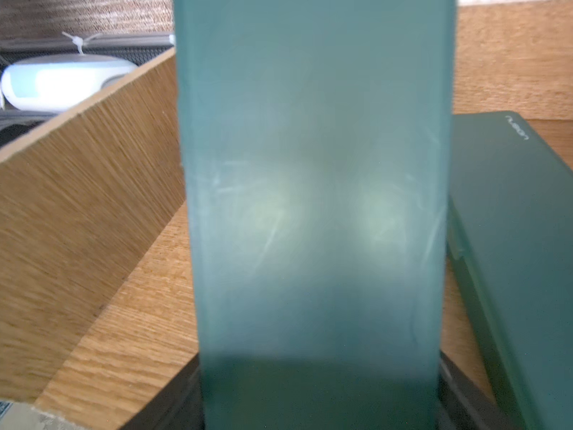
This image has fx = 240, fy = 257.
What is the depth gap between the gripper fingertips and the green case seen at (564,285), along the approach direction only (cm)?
1.2 cm.
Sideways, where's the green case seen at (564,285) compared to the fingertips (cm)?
9.6 cm right.
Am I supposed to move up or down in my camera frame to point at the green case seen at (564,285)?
Up.
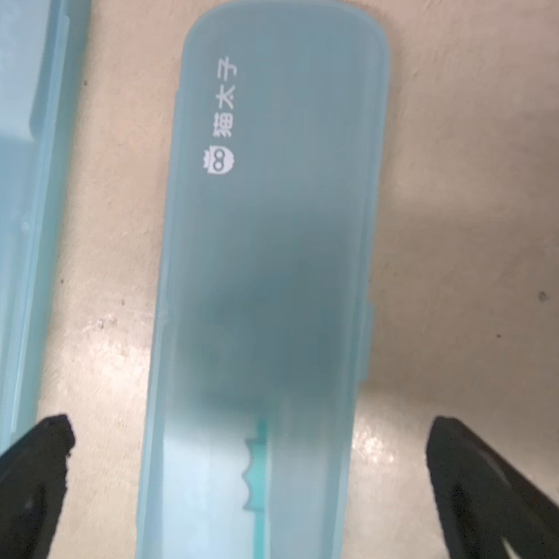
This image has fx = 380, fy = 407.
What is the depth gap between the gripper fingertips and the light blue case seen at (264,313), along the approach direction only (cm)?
4.6 cm.
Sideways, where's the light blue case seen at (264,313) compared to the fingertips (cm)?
0.5 cm right.
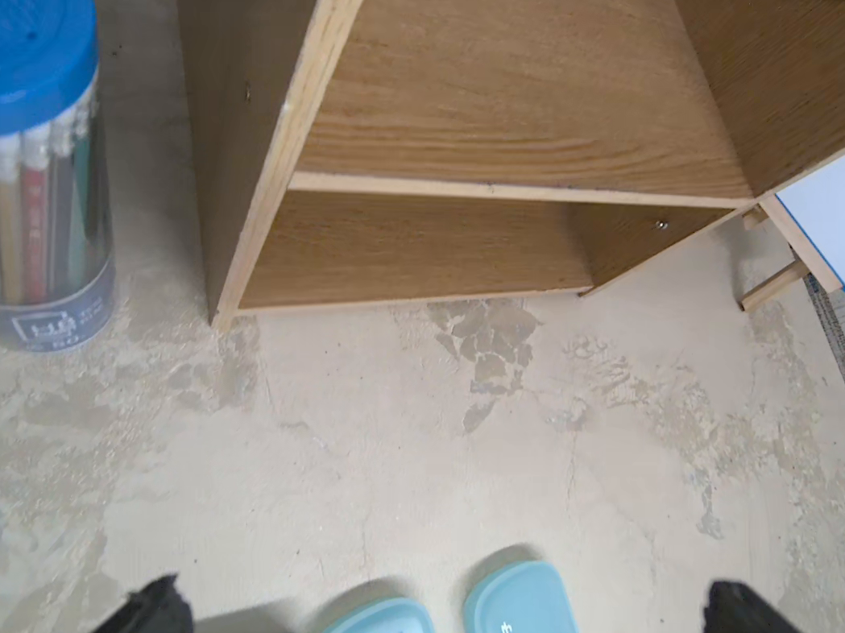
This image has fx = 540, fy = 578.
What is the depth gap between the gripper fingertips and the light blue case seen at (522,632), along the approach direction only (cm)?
15.3 cm.
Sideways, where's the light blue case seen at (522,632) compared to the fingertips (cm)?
4.4 cm right.
